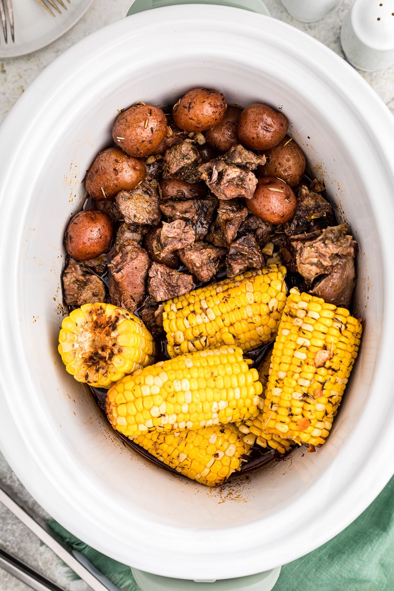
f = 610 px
From where this photo was taken, how far away is the corn on the cob at (309, 369)?
around 39.7 cm
How far is the cooked beef chunk at (329, 263) from where the picture was taken?
around 41.7 cm
Under 20 cm from the camera, the browned meat piece at (129, 276)?
no
So how far away from us is the red potato at (114, 174) in this picture?
around 43.8 cm
How far apart, point to point, are the browned meat piece at (129, 276) and the red potato at (114, 174)?
around 7.5 cm
Give me the range from the camera to the spot at pixel (241, 205).
around 45.3 cm
